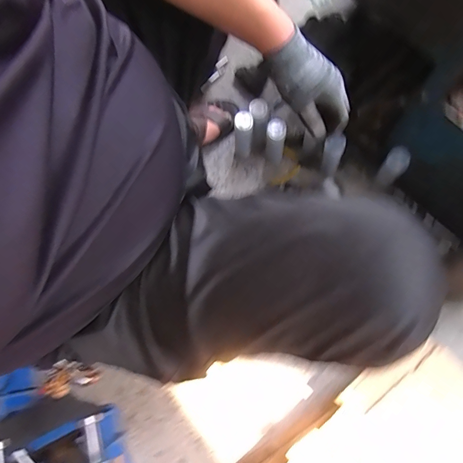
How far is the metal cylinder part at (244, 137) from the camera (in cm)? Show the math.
Endpoints: (243, 110), (243, 158)
Real size ≈ 11.3 cm
Size in the image = 158 − 110 = 48 px
Focal length ≈ 350 px
Distance = focal length × real size / size in the image = 350 × 11.3 / 48 = 82.4 cm
